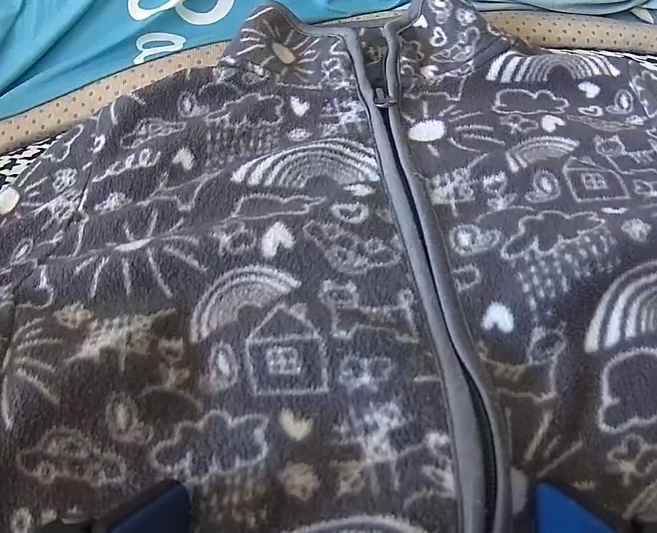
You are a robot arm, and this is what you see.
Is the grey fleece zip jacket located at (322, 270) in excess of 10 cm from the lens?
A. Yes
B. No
A
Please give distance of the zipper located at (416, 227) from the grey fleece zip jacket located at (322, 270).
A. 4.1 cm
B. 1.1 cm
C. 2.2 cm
A
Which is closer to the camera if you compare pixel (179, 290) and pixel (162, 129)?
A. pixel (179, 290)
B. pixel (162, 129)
A
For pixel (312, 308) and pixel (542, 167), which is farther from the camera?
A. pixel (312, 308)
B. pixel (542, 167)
B
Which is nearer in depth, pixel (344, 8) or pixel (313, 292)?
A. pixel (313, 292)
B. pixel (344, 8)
A
